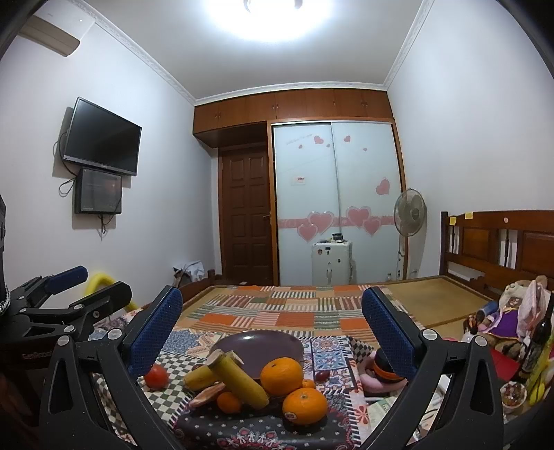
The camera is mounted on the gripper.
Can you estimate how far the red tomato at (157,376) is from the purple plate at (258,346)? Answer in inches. 9.4 inches
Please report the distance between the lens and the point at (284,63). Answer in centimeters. 180.2 centimeters
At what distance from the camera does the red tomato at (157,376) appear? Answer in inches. 10.6 inches
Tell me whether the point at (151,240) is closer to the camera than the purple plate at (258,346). No
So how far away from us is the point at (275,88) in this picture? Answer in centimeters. 226.0 centimeters
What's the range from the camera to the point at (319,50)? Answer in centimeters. 154.2 centimeters
